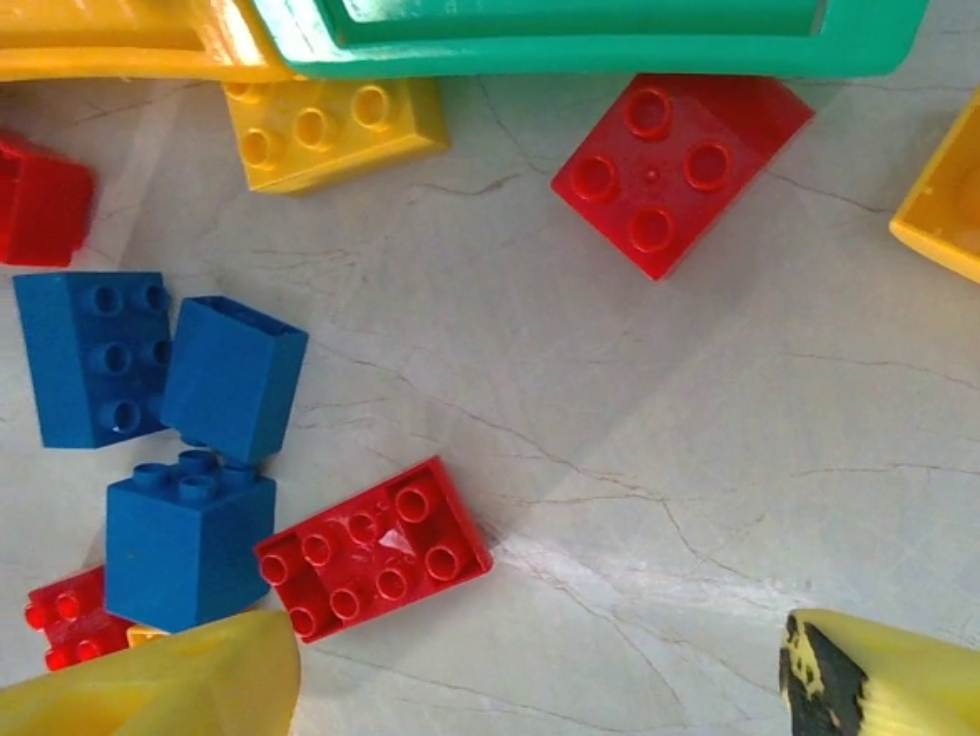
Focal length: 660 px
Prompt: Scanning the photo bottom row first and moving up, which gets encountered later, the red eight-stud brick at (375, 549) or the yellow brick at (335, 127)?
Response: the yellow brick

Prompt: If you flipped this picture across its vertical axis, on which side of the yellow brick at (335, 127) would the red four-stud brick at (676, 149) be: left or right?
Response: left

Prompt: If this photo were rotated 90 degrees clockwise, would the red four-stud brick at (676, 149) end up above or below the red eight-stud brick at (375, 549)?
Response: below

